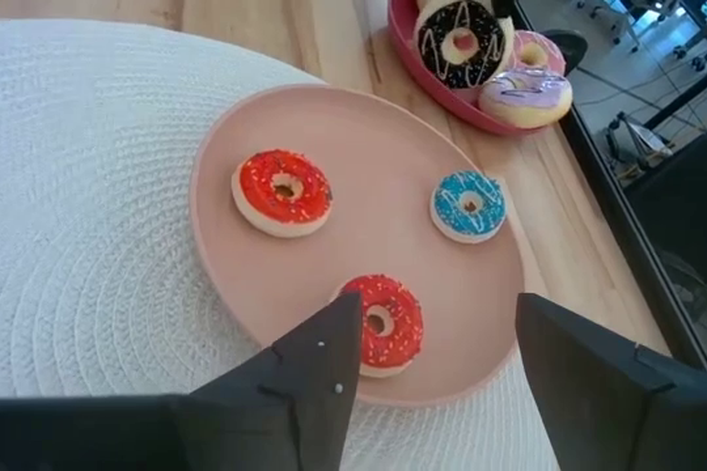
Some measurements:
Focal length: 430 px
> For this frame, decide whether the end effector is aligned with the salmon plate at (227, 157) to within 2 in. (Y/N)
N
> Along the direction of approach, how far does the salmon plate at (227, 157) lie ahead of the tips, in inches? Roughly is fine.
4
